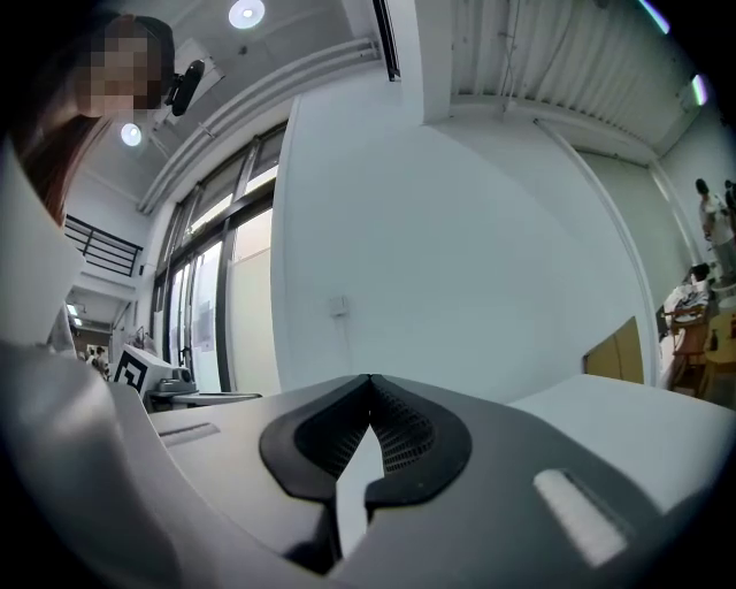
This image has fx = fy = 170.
Looking through the camera, the point at [468, 214] is about 743 millimeters away.
Along the camera's viewing axis, the point at [369, 347] is 709 millimeters out.
The camera is separated from the point at [292, 385] by 734 millimeters.
The point at [513, 301] has a depth from the camera of 616 millimeters.
The range from the camera to the point at [317, 331] is 774 millimeters.
From the viewpoint of this photo, the point at [322, 259] is 853 millimeters away.
distance from the point at [468, 214] to the point at [273, 321] is roughly 1124 millimeters
